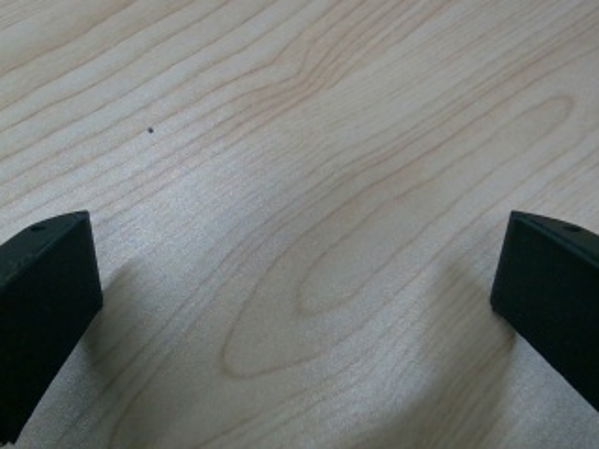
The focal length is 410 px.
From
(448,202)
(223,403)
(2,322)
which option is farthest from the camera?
(448,202)

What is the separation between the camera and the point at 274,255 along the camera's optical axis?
133mm

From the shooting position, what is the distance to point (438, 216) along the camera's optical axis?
0.477 feet

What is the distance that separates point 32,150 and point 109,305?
6.1 centimetres

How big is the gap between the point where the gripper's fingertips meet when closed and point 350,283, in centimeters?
2.8

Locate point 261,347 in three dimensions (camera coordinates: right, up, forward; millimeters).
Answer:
(-12, -37, 123)

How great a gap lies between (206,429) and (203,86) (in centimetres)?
11.5

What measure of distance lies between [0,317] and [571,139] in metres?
0.188

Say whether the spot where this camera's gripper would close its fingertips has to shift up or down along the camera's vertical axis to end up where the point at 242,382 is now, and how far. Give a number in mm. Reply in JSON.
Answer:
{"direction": "down", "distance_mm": 39}

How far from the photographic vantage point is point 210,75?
0.490ft

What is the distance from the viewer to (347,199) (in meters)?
0.142

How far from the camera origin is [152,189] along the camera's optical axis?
13.3cm

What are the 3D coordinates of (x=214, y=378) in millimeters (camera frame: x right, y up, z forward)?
(-25, -46, 119)

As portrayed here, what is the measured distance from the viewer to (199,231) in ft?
0.431

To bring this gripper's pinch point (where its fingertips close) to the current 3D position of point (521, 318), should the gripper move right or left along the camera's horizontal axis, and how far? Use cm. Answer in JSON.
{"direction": "right", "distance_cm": 5.1}

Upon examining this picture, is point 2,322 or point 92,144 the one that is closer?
point 2,322

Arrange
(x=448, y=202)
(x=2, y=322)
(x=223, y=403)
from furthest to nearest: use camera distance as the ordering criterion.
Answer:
(x=448, y=202)
(x=223, y=403)
(x=2, y=322)

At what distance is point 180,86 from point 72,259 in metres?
0.090

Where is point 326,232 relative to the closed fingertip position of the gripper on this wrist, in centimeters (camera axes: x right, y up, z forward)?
(1.0, 0.5, 2.4)

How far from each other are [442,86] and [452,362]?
0.102 meters

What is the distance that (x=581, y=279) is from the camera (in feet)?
0.263

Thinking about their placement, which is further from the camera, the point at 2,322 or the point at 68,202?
the point at 68,202

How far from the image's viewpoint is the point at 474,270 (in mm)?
141

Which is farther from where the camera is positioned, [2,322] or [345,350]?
[345,350]

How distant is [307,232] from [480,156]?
7.2cm

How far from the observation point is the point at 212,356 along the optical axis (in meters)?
0.120

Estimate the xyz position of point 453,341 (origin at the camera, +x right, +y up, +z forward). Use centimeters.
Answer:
(4.8, -3.7, 13.2)
